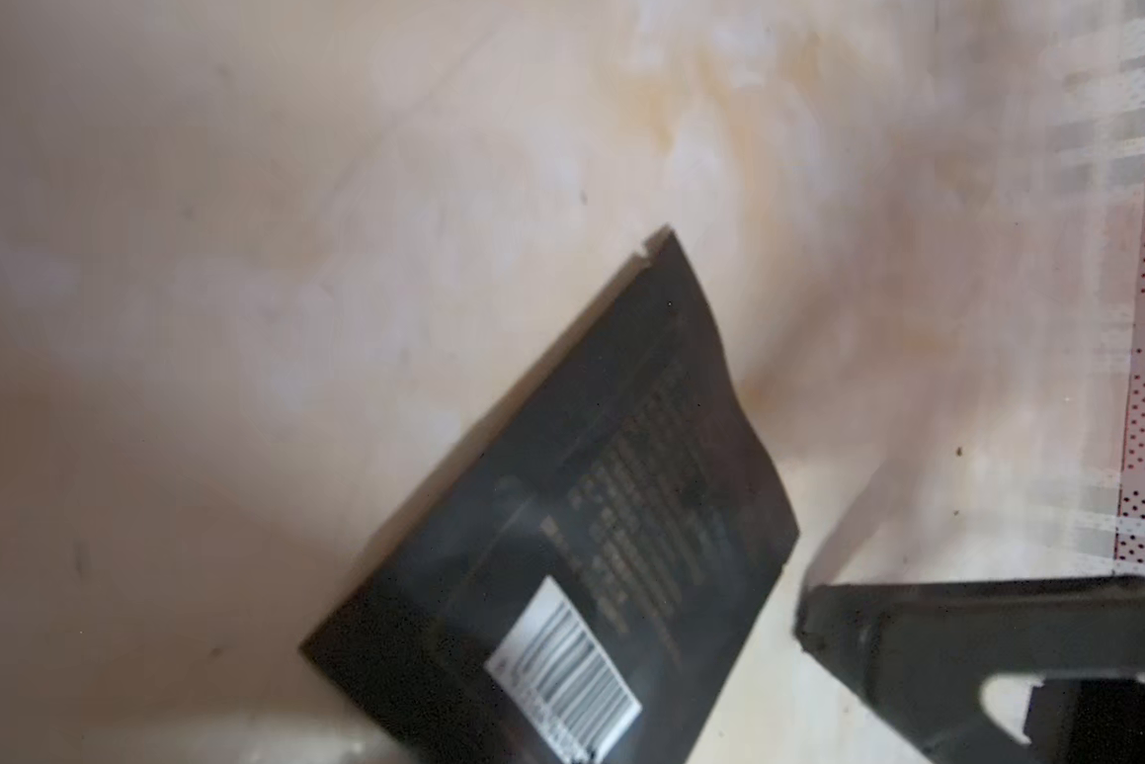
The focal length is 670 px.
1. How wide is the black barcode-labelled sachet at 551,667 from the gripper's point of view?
1.7 centimeters
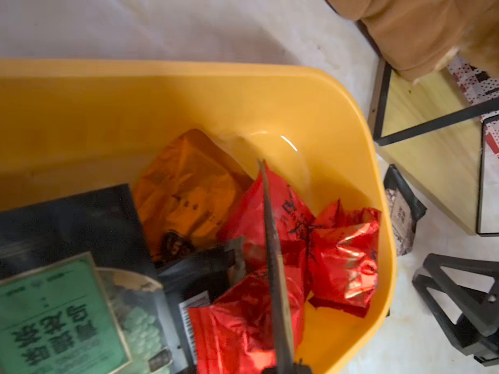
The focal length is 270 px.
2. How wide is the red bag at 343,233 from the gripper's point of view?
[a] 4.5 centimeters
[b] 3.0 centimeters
a
